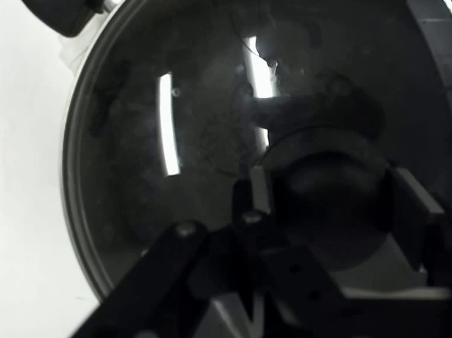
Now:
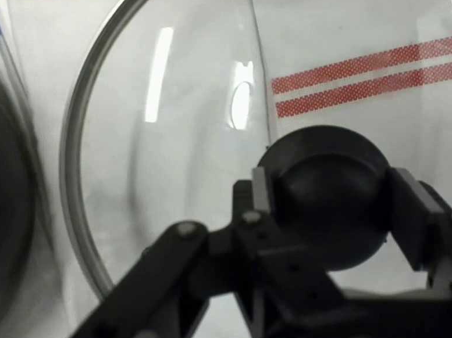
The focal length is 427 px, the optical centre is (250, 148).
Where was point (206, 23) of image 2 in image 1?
out of view
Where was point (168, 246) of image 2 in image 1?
on the gripper
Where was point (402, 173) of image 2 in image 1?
on the gripper
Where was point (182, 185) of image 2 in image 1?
out of view
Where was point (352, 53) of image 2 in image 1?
out of view
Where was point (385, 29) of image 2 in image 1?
out of view
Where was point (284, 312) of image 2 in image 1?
on the gripper
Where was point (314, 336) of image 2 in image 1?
on the gripper
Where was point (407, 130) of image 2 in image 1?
out of view
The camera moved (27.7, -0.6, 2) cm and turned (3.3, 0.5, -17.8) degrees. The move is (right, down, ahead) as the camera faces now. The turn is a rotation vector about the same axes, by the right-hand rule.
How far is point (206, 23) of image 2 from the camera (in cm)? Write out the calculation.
Same point in image 1: out of view, so can't triangulate
Depth by eye ≈ 26.3 cm
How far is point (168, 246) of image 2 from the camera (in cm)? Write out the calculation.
Same point in image 1: it moves with the camera, so can't triangulate
Depth by eye ≈ 11.0 cm
